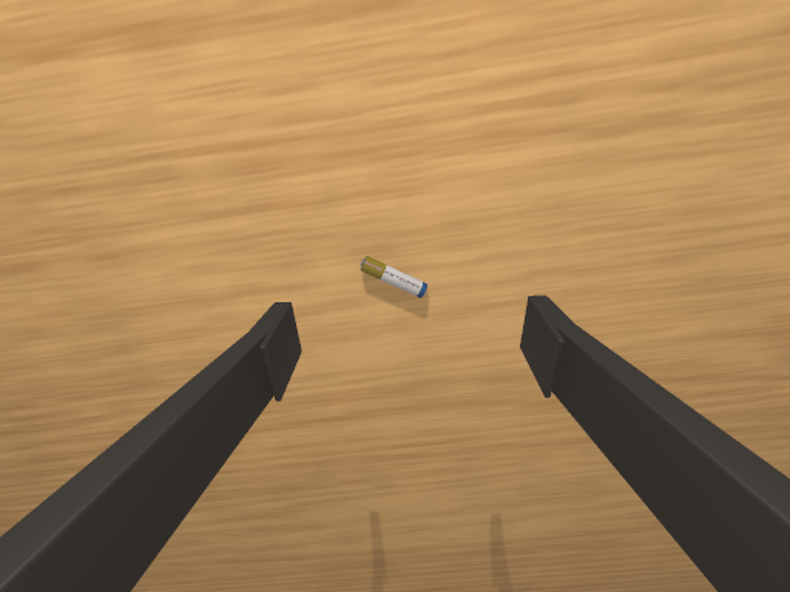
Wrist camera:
[request] What is the current distance between the fingertips and the battery, in cm? A rough figure will do. Tell me briefly.
[reply] The distance separating the battery from the fingertips is 9 centimetres.
[request] Give the along-axis distance from the fingertip plane to pixel (378, 176). (Unit: cm) A rough figure will do. Tell me briefly.
[reply] Along the tool axis, pixel (378, 176) sits beyond the tool tip by 10 centimetres.
[request] Relative to the claw's center line in the wrist camera, how far up or down is pixel (378, 176), in cm? A rough figure will do. Tell me briefly.
[reply] The gripper's vertical error to pixel (378, 176), expressed in its own frame, is 3 centimetres up.
[request] is pixel (5, 364) more right than the gripper fingers
[reply] no
[request] Self-check: in my camera frame, up or down to aim at pixel (190, 57)? Tell me briefly.
[reply] To point right at pixel (190, 57), the image-frame shift for the gripper is up.
[request] What direction, left or right, puts the gripper in line with pixel (378, 176)? Tell me briefly.
[reply] To grasp pixel (378, 176), the jaws have to slide left.
[request] which way to nudge the arm for pixel (190, 57), left or right
Tell me briefly.
[reply] The lateral correction needed for pixel (190, 57) is to the left.
[request] How much further along its pointing direction must the tool tip go to reach the level of pixel (5, 364), in cm? A rough figure will do. Tell me briefly.
[reply] The approach-axis offset between the TCP and pixel (5, 364) is 9 centimetres.
